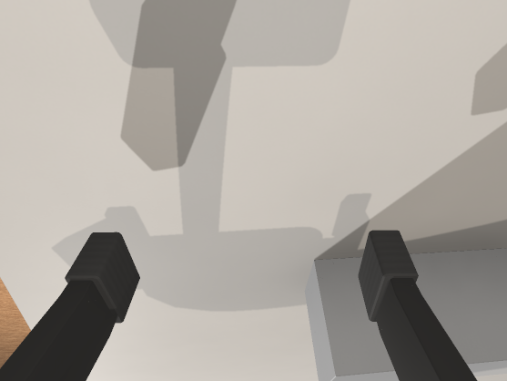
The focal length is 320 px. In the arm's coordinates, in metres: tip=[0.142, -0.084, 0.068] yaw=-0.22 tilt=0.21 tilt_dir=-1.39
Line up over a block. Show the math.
Block: at (459, 298)
Where the gripper would land: (245, 207)
Gap right in the picture ≈ 0.101 m
Gap up in the picture ≈ -0.054 m
Picture right, in the arm's axes = (cos(yaw), sin(yaw)) = (cos(-0.22), sin(-0.22)) = (0.976, -0.218)
Picture up, in the arm's axes = (-sin(yaw), cos(yaw)) = (0.218, 0.976)
Move = gap right * picture right + gap up * picture up = 0.101 * (0.976, -0.218) + (-0.054) * (0.218, 0.976) = (0.087, -0.075) m
New position = tip + move = (0.142, -0.084) + (0.087, -0.075) = (0.229, -0.159) m
Length of the move = sqrt(0.087^2 + (-0.075)^2) = 0.115 m
Lined up already (within 0.02 m)? 0.115 >= 0.02, so no
